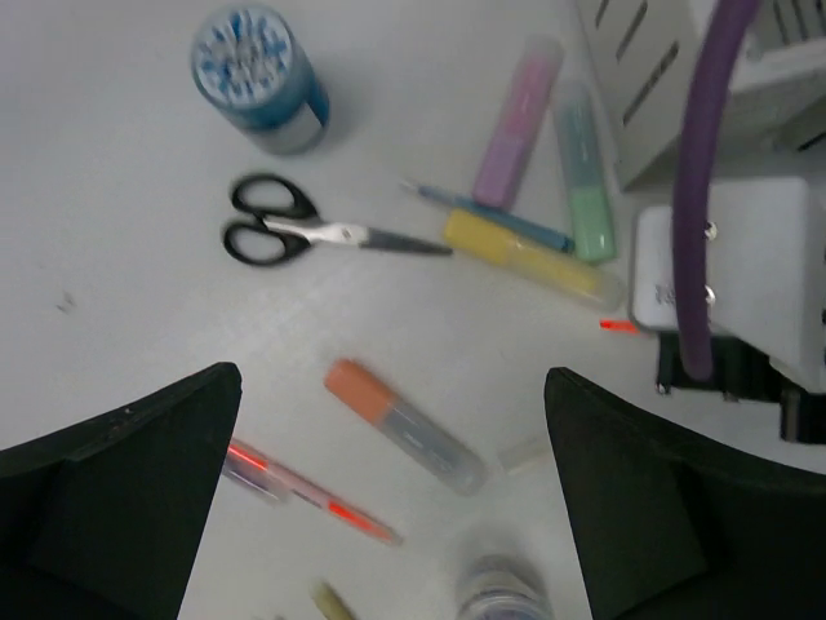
Suppose the yellow marker seen at (516,252) and the orange-capped marker seen at (389,413) swapped spots. In the image, which side of the orange-capped marker seen at (389,413) would the yellow marker seen at (516,252) then be on: left or right?
left
To push the blue tin seen at (260,66) off the farther of the photo's left and right edges, which side of it do I poke, right or left?
left
